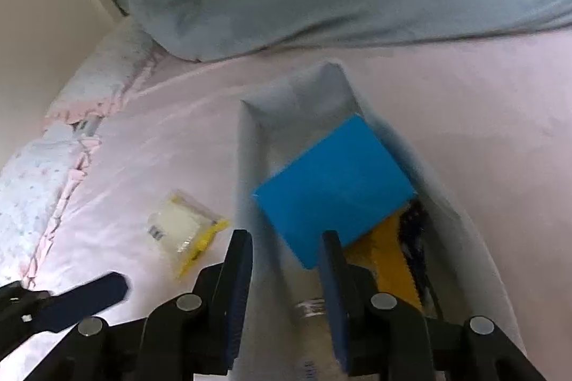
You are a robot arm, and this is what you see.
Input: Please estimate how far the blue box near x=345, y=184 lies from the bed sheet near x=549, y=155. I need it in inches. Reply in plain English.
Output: A straight line from the blue box near x=345, y=184 to the bed sheet near x=549, y=155 would be 8.4 inches long.
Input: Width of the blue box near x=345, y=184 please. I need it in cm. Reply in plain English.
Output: The true width of the blue box near x=345, y=184 is 6.9 centimetres.
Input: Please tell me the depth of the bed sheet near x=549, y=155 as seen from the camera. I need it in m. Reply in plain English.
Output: The depth of the bed sheet near x=549, y=155 is 0.213 metres.
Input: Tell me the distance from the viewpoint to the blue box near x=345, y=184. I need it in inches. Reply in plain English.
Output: The z-distance from the camera to the blue box near x=345, y=184 is 6.1 inches.
